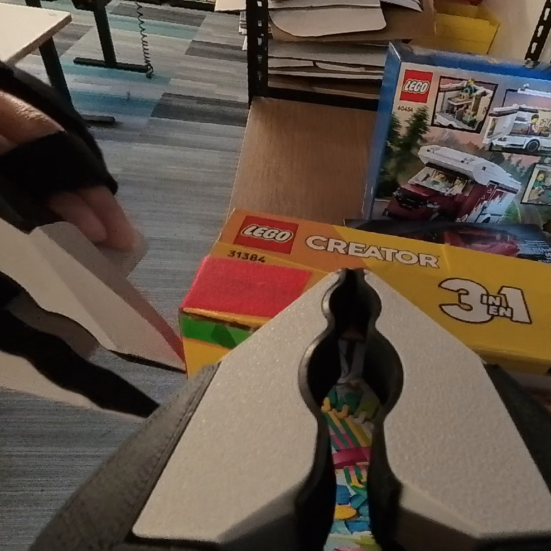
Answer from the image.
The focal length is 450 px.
* **measured depth of the point at (310, 164) (centimetres):** 75.9
* **depth at the point at (254, 529) (centimetres):** 6.4
* **the point at (173, 256) distance from viewpoint (centimetres):** 243.8
* **the point at (254, 529) to the point at (238, 368) dist (centimetres):** 3.8
* **the point at (28, 180) z-depth (centimetres):** 18.3
